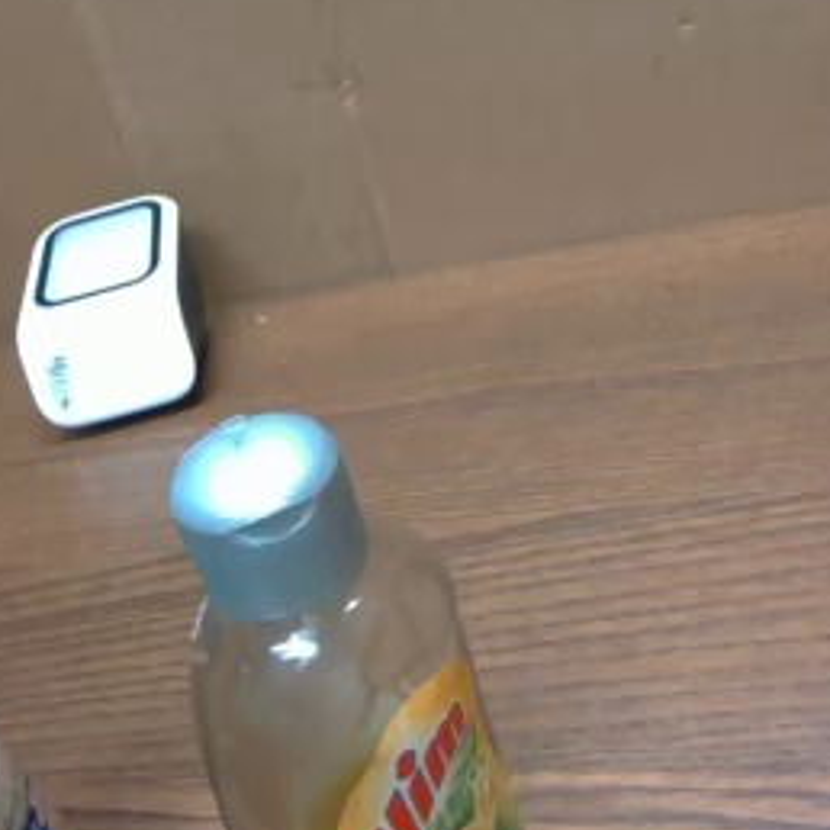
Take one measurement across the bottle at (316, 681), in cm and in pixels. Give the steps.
Real span ~ 5.2 cm
Endpoints: (198, 717), (463, 637)
Span in the image = sqrt((463 - 198)**2 + (717 - 637)**2) = 277 px
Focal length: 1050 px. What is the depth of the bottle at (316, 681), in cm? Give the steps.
Depth = focal length * real span / span in the image = 1050 * 5.2 / 277 = 19.7 cm
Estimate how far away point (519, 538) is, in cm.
39.8
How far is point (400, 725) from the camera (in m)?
0.190
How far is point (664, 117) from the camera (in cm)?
57.4
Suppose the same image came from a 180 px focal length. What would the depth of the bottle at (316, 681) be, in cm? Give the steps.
Depth = focal length * real span / span in the image = 180 * 5.2 / 277 = 3.4 cm
